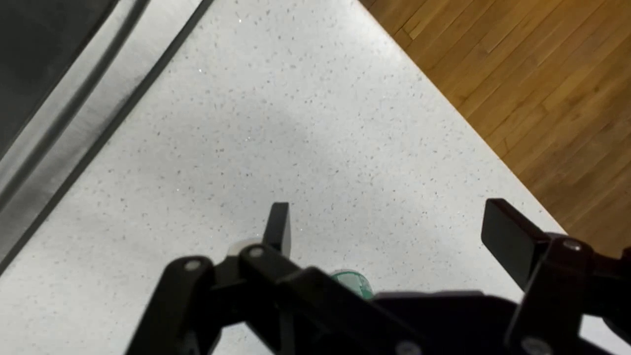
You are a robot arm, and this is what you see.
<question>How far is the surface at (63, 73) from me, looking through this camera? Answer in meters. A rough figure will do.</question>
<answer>0.28 m</answer>
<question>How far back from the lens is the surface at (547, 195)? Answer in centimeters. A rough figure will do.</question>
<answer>152 cm</answer>
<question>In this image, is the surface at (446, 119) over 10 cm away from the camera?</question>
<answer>Yes</answer>
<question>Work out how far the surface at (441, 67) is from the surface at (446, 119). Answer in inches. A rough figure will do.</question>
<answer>40 in</answer>
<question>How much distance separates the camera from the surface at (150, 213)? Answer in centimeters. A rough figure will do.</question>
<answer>33 cm</answer>
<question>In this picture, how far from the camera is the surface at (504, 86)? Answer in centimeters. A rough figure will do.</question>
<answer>131 cm</answer>
